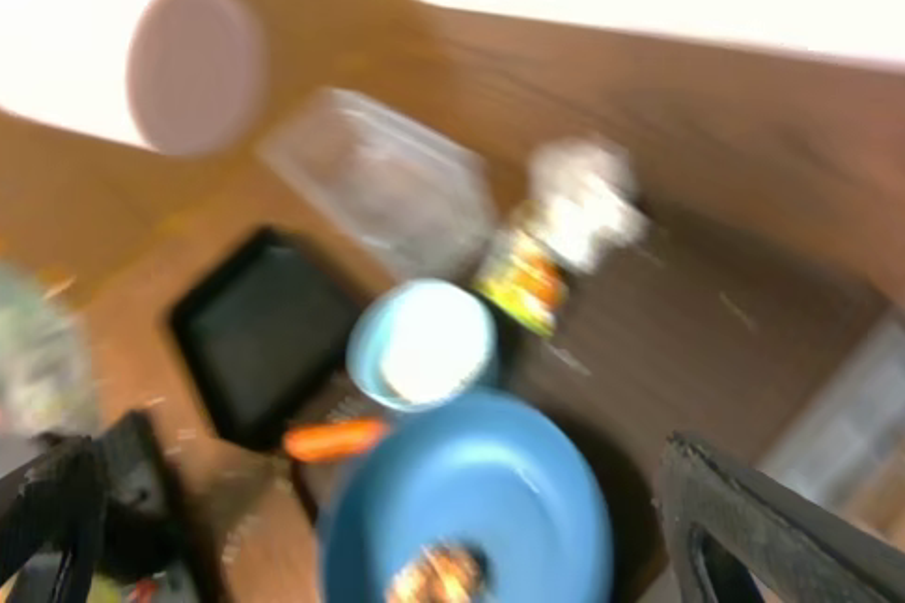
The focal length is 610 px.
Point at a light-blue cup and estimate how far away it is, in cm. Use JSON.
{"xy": [424, 288], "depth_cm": 56.0}
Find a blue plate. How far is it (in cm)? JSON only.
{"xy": [474, 480], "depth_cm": 45.7}
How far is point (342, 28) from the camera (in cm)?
103.5
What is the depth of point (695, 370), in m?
0.431
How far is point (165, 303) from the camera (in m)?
0.860
